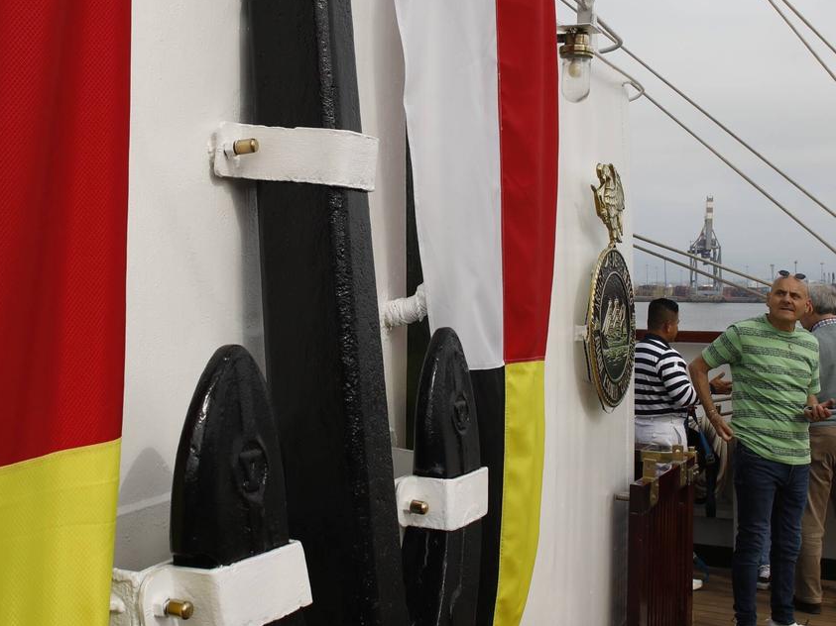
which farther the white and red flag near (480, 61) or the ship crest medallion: ship crest medallion
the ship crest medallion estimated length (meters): 0.84
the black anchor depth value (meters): 2.48
